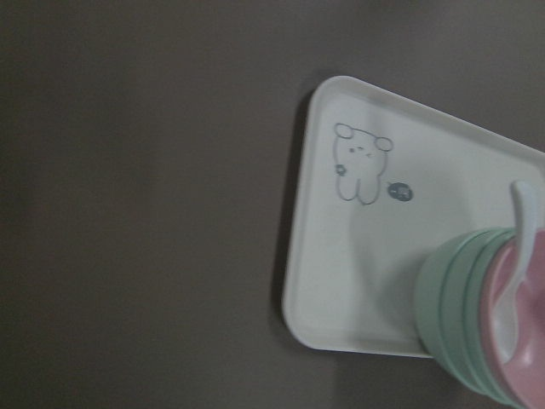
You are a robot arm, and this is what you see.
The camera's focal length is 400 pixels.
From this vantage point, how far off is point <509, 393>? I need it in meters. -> About 0.259 m.
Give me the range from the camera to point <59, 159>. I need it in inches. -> About 9.8 in.
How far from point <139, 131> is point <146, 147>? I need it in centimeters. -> About 1.2 cm.
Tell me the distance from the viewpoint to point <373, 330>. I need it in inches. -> About 12.9 in.
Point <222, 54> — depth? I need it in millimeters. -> About 293 mm.
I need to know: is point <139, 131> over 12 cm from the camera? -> Yes.
